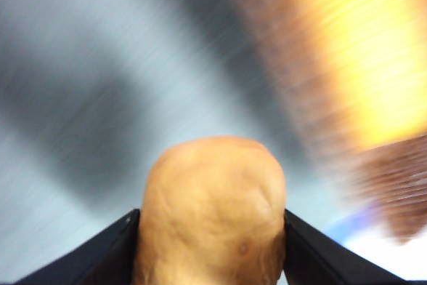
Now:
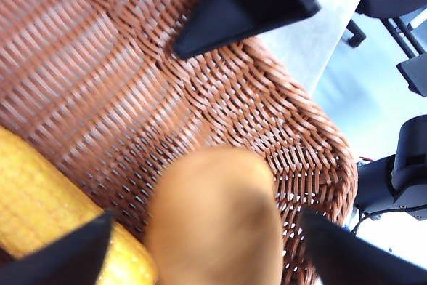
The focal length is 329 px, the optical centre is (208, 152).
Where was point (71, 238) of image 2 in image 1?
on the gripper
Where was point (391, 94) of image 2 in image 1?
out of view
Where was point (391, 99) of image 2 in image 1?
out of view
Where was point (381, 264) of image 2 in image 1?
on the gripper
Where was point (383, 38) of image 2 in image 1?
out of view
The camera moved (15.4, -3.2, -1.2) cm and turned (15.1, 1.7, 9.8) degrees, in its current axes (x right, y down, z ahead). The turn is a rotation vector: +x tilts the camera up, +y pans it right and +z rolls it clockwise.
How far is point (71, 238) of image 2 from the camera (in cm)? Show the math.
In image 1: it moves with the camera, so can't triangulate
Depth ≈ 10.4 cm
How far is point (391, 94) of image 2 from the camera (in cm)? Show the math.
In image 1: out of view, so can't triangulate
Depth ≈ 160.4 cm
